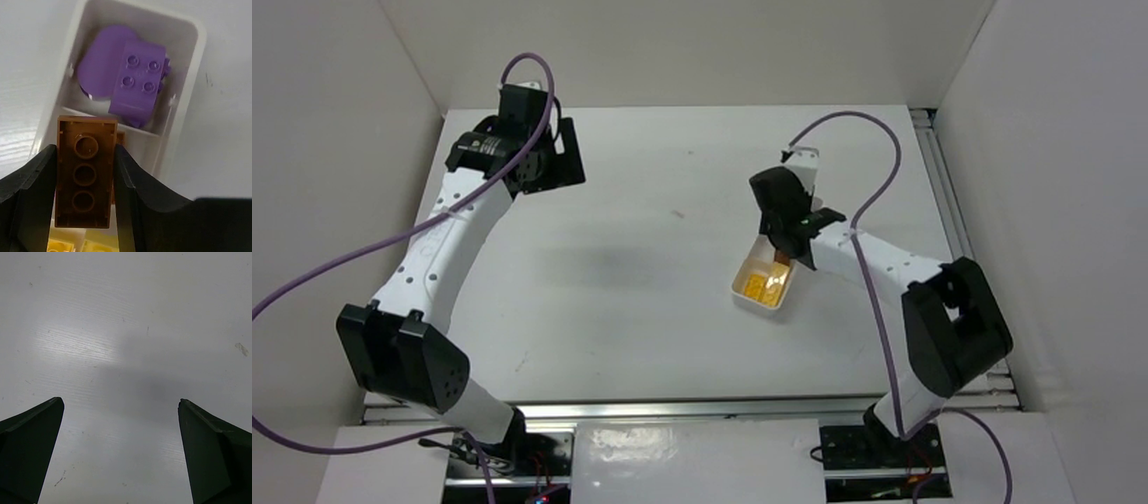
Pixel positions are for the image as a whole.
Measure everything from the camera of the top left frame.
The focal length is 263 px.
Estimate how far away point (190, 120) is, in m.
0.248
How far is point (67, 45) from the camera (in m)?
0.205
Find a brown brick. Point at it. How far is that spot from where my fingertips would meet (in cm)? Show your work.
Where the fingertips would meet: at (84, 151), depth ≈ 14.9 cm
Brown brick: at (84, 180), depth ≈ 13.5 cm
Forward = object depth - fingertip depth = 13.5 - 14.9 = -1.4 cm
Right of the fingertips ≈ 0.1 cm
Down from the fingertips ≈ 1.3 cm
Straight-line distance = √(forward² + right² + down²) = √((-1.4)² + 0.1² + 1.3²) = 1.9 cm
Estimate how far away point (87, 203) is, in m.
0.136
